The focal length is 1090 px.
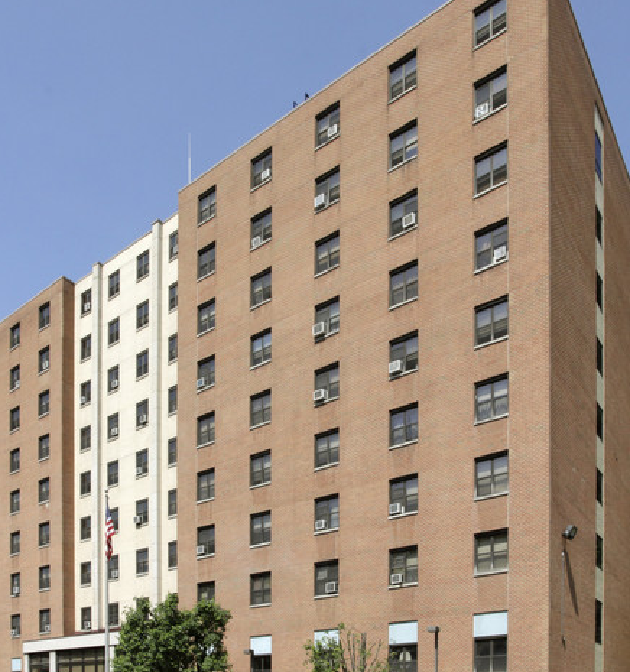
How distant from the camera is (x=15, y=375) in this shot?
7273cm

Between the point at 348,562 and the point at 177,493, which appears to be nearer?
the point at 348,562

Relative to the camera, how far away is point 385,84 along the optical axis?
151ft

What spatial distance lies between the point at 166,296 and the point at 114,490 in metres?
11.5

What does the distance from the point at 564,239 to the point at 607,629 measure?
1616 cm

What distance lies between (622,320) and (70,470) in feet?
110

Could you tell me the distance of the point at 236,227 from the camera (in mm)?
53199

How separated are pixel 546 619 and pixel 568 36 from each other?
73.3ft

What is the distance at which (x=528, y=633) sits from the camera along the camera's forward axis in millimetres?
35985

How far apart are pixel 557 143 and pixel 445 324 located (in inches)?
305

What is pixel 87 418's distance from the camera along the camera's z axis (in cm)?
6507

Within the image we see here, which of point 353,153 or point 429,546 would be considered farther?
point 353,153

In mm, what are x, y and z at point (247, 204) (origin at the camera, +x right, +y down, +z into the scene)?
(-3256, -6363, 52783)

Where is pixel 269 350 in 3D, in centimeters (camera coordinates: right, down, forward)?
(-208, 66, 4983)

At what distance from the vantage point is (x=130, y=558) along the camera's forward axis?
58810 millimetres

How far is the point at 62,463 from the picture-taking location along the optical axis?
65.4 metres

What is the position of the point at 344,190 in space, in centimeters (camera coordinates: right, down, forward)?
(126, -626, 4690)

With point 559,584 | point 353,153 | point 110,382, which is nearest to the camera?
point 559,584

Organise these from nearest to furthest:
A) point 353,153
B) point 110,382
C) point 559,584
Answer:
point 559,584
point 353,153
point 110,382

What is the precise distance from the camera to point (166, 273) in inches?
2368

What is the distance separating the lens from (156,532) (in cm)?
5674

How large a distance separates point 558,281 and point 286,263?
46.4ft
